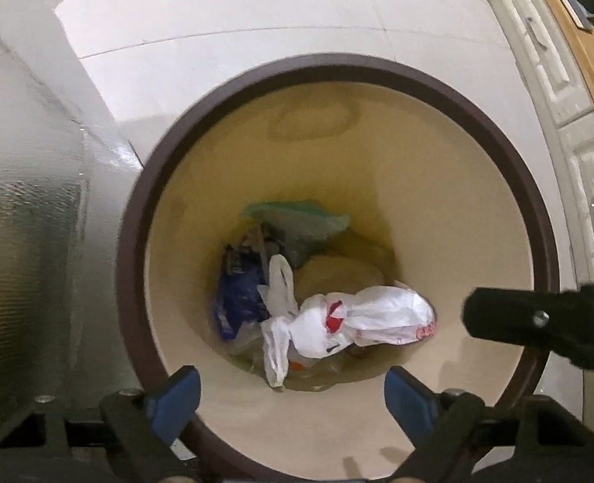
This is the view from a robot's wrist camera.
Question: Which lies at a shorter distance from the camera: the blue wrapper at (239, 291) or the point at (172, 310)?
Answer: the point at (172, 310)

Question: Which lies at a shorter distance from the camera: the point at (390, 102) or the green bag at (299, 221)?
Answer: the point at (390, 102)

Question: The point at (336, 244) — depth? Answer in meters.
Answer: about 0.402 m

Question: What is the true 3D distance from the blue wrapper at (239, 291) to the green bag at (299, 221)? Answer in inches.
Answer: about 3.7 in

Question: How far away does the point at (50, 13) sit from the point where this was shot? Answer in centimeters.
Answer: about 29.2 cm

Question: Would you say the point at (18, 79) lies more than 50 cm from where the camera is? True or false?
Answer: false

